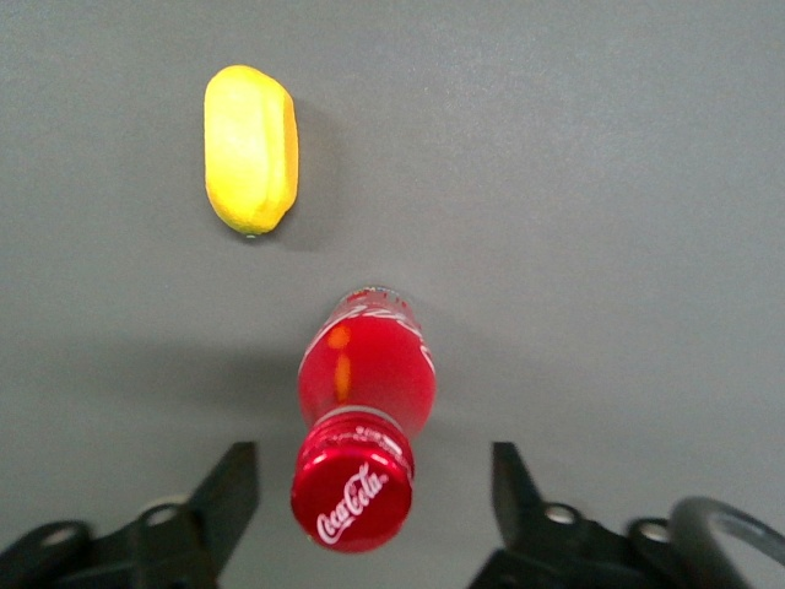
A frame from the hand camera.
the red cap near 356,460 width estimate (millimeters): 23
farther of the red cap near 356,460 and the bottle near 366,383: bottle
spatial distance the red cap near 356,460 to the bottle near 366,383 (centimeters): 4.3
